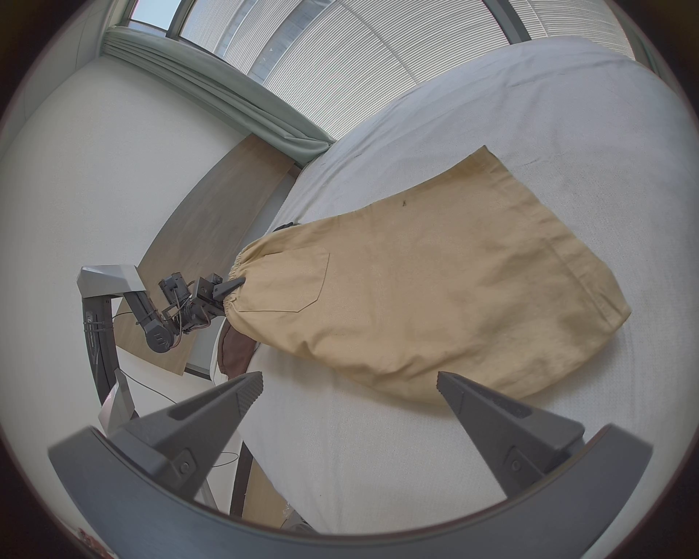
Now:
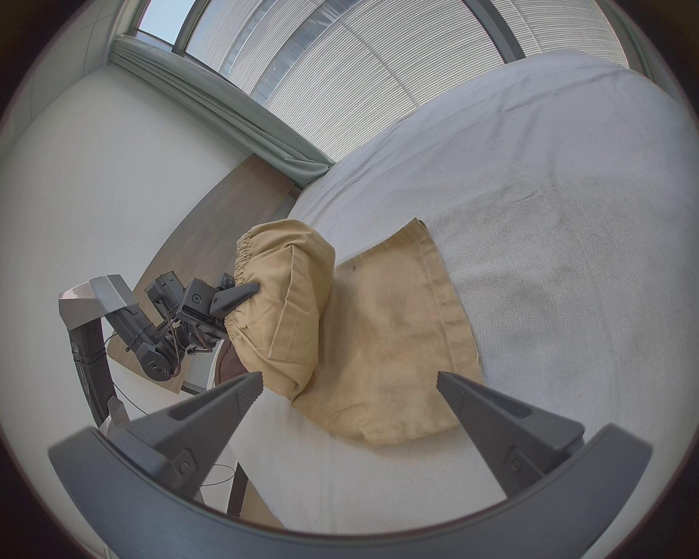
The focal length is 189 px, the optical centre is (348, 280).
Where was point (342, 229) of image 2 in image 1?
[345, 201]
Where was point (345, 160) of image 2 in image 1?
[346, 137]
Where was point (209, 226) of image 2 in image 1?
[209, 207]
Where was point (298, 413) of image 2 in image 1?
[302, 383]
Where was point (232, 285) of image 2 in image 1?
moved
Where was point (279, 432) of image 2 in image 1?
[282, 404]
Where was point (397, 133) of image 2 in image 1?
[400, 108]
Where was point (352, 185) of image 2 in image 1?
[354, 159]
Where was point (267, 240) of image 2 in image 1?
moved
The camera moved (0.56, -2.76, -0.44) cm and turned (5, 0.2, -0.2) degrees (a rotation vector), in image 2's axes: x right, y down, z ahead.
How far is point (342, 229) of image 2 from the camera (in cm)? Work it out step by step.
In image 1: (345, 201)
Lens distortion: small
With the camera's turn undone = (345, 201) rotated by (-5, -0.2, 0.2) degrees = (345, 220)
Shift in y = 220 - 229 = -9 px, too small to triangulate
Estimated depth ~ 45.2 cm
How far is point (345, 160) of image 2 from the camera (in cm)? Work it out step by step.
In image 1: (346, 137)
Lens distortion: too large to triangulate
Estimated depth ~ 96.5 cm
